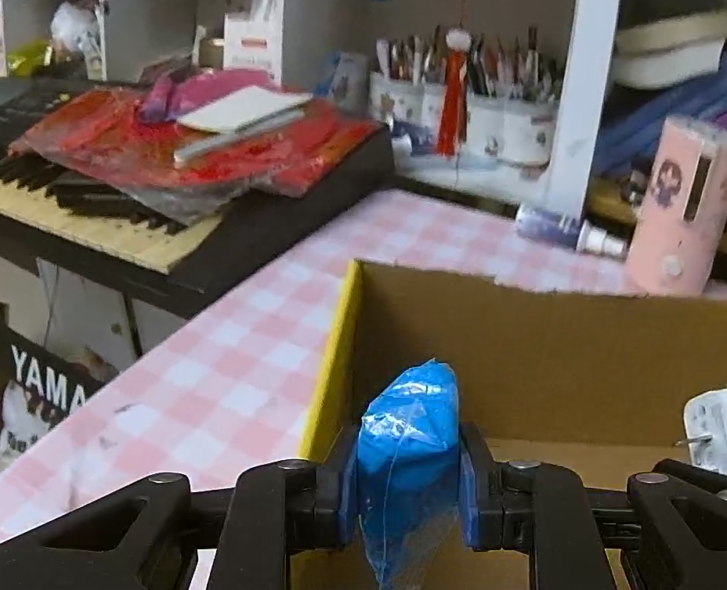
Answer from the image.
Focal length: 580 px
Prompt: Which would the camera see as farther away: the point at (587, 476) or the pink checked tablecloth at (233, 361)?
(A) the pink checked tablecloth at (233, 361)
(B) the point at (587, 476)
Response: (A) the pink checked tablecloth at (233, 361)

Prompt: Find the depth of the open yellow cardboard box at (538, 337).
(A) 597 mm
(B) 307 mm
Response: (B) 307 mm

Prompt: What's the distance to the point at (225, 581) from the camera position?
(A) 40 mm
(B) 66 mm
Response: (B) 66 mm

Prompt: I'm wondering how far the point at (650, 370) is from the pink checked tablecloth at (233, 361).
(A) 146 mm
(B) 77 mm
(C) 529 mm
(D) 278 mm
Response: (D) 278 mm

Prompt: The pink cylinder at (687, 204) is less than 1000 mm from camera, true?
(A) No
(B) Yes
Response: (B) Yes

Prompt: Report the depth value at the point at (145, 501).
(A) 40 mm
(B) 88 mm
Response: (B) 88 mm

